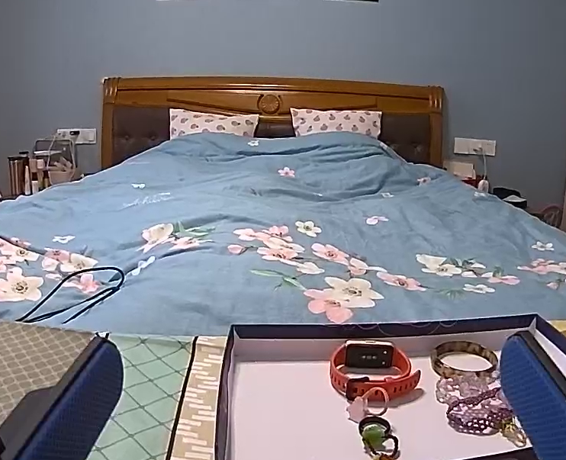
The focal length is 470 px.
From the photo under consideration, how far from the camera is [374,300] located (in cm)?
69.7

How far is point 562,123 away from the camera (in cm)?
241.0

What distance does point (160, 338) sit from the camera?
1.398 feet

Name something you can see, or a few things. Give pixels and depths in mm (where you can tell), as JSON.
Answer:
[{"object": "green ring", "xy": [373, 431]}, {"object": "blue floral duvet", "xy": [229, 240], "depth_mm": 863}, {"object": "red smartwatch", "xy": [371, 368]}, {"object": "brown bangle", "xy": [464, 360]}]

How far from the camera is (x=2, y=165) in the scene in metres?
2.52

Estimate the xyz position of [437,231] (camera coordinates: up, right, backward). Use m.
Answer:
(-0.006, 0.409, -1.204)

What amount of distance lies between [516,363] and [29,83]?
292.1 centimetres

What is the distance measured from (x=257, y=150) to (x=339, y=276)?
4.590 ft

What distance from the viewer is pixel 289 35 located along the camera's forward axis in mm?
2332

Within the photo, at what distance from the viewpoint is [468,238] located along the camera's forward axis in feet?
3.76

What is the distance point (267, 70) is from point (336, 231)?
1539 millimetres

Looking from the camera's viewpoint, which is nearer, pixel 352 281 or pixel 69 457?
pixel 69 457

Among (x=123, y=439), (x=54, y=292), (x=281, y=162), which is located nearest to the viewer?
(x=123, y=439)

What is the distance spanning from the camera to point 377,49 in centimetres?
234.0

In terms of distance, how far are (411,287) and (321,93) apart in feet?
5.69

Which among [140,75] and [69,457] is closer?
[69,457]

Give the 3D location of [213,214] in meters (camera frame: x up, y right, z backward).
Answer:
(0.033, -0.156, -1.041)

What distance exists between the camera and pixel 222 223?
99.5 centimetres
